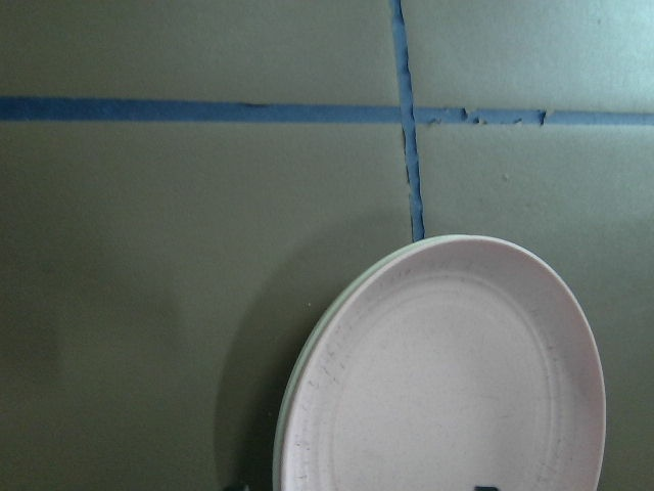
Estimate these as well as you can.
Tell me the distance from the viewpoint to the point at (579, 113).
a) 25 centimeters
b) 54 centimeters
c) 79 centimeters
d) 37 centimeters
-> d)
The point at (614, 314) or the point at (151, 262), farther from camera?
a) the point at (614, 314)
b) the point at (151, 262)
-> a)
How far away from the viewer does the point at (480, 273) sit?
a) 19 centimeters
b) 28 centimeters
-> b)
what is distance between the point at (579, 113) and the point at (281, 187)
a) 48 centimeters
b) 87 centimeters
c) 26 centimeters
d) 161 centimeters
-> c)
